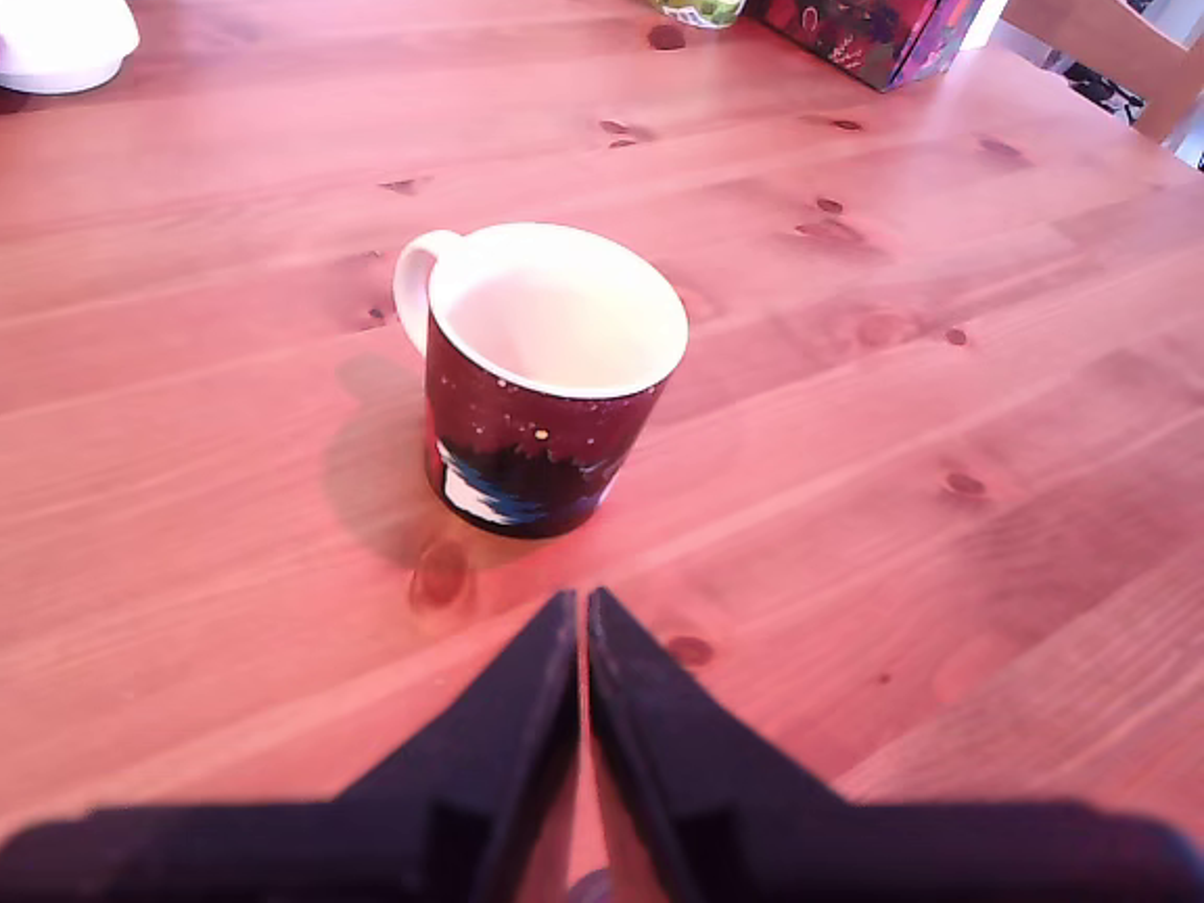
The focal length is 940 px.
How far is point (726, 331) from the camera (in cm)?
43.3
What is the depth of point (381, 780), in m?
0.08
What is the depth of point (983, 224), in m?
0.55
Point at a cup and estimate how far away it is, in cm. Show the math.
Pixel: (550, 337)
Opposite edges: (524, 223), (580, 523)
Apparent span = sqrt((580 - 524)^2 + (523 - 223)^2) = 305 px
Real span ≈ 10.5 cm
Depth = focal length * real span / apparent span = 940 * 10.5 / 305 = 32.4 cm
